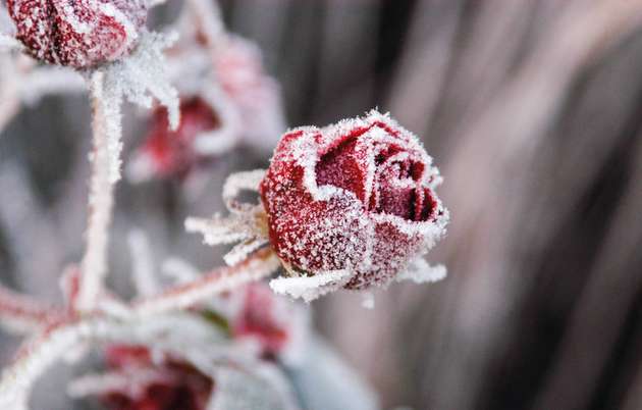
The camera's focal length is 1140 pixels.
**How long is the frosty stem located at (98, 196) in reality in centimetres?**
Around 3.5 centimetres.

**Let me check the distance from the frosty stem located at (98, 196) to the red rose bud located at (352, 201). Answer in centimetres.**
Around 4.4 centimetres.

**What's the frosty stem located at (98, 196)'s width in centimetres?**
Around 0.3 centimetres.

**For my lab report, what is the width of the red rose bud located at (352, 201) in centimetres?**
Around 2.3 centimetres.

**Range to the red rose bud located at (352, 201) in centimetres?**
Around 14.7 centimetres.

